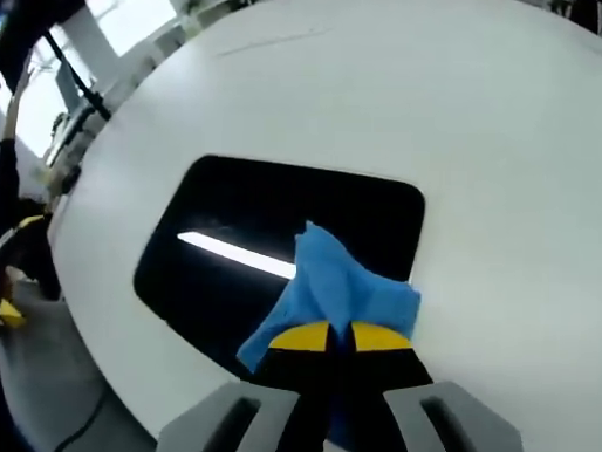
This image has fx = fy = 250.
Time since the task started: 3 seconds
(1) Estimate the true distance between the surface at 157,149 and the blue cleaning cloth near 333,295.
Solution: 33.6 centimetres
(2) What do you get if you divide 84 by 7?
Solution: 84 divided by 7 is 12.
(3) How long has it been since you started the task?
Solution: It has been 3 seconds since I started the task.
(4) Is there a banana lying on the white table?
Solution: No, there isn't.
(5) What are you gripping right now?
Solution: A blue cloth.
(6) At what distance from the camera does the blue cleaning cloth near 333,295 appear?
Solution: 11.4 centimetres
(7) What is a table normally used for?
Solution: A table is normally used for putting things on or working at.
